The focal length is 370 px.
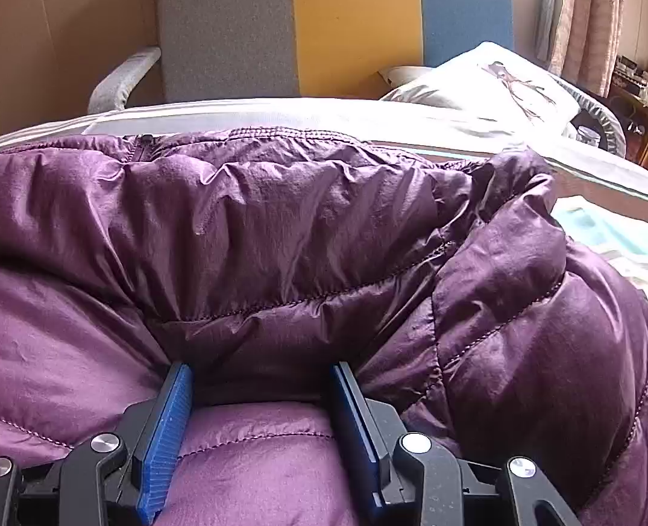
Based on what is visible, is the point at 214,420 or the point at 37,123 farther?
the point at 37,123

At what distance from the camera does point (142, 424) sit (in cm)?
7.6

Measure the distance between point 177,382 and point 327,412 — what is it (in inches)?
1.91

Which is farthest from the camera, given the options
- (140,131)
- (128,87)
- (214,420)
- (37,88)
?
(37,88)

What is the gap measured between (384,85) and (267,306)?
102.9 cm

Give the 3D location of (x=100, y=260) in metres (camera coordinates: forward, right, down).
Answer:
(0.112, -0.077, -0.002)

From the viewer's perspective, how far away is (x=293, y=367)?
120 mm

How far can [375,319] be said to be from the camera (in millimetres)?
124

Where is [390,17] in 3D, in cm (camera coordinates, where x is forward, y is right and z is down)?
(88.0, 21.6, -69.0)

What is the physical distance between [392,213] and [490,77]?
2.434ft

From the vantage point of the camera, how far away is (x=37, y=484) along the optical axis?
5.1 centimetres

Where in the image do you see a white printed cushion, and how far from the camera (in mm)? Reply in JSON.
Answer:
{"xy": [492, 85], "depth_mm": 653}

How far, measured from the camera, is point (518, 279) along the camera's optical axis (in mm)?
106

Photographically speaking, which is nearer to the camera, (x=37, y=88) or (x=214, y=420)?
(x=214, y=420)

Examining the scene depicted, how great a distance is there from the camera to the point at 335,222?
126 mm

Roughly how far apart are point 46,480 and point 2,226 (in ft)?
0.34

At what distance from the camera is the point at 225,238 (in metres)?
0.12

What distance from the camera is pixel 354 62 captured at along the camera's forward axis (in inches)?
36.75
